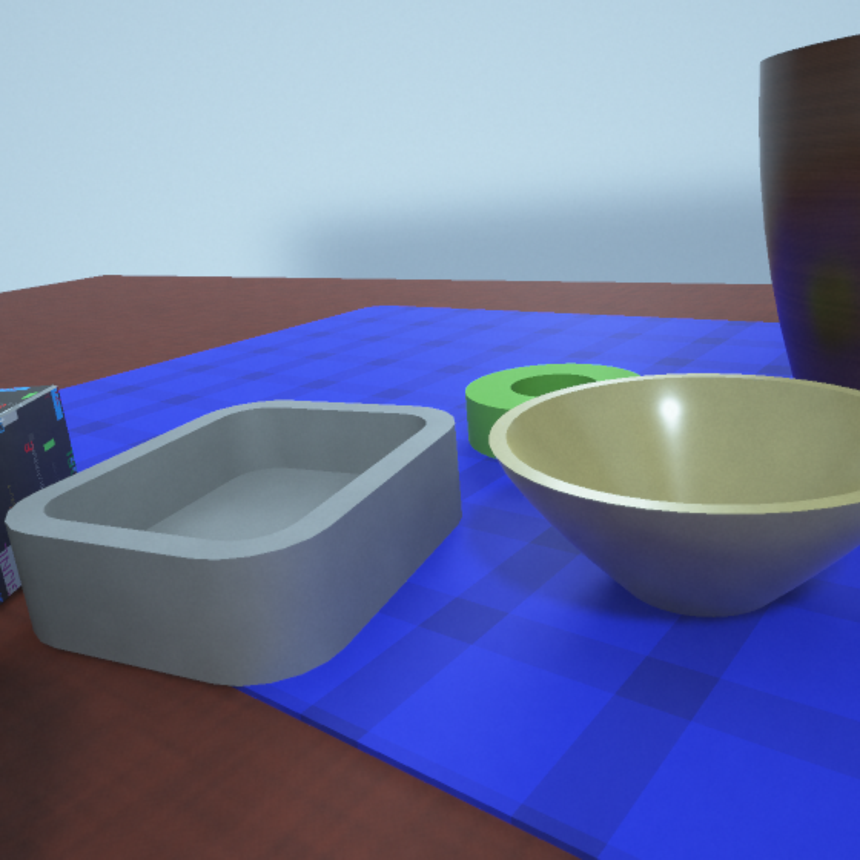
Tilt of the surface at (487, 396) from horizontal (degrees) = 1 deg
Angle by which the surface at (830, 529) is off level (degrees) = 59 deg
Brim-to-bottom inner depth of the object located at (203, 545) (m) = 0.021m
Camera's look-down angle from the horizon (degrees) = 18 deg
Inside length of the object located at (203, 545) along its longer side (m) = 0.089m
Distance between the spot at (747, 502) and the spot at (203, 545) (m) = 0.134m
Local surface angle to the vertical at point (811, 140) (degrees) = 4 deg
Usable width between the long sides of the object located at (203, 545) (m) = 0.070m
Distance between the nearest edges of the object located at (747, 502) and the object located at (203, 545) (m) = 0.022m
